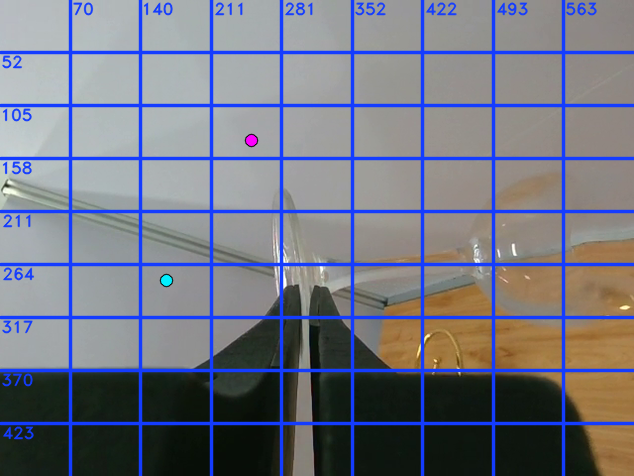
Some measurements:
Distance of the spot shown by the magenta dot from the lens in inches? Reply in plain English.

The distance between the lens and the spot shown by the magenta dot is 23.2 in.

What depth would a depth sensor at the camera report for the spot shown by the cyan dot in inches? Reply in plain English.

In this image, the depth of the spot shown by the cyan dot is roughly 39.9 in.

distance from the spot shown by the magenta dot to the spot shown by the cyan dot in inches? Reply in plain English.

The distance separating the spot shown by the magenta dot and the spot shown by the cyan dot is roughly 21.7 in.

